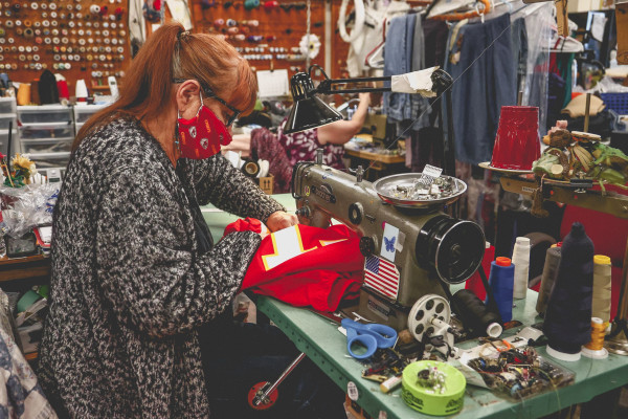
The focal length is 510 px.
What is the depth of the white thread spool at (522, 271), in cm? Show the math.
Edges: (522, 236), (518, 299)
Real span ~ 19.0 cm
Apparent span = sqrt((522 - 518)**2 + (299 - 236)**2) = 63 px
Depth = focal length * real span / apparent span = 510 * 19.0 / 63 = 153.8 cm
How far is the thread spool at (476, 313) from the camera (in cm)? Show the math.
Edges: (452, 295), (498, 336)
Real span ~ 15.7 cm
Apparent span = sqrt((498 - 452)**2 + (336 - 295)**2) = 62 px
Depth = focal length * real span / apparent span = 510 * 15.7 / 62 = 129.1 cm
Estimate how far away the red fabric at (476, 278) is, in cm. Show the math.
Edges: (489, 242), (477, 297)
Real span ~ 16.5 cm
Apparent span = sqrt((489 - 477)**2 + (297 - 242)**2) = 56 px
Depth = focal length * real span / apparent span = 510 * 16.5 / 56 = 150.3 cm
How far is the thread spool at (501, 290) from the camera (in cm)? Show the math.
Edges: (506, 257), (503, 323)
Real span ~ 18.0 cm
Apparent span = sqrt((506 - 503)**2 + (323 - 257)**2) = 66 px
Depth = focal length * real span / apparent span = 510 * 18.0 / 66 = 139.1 cm
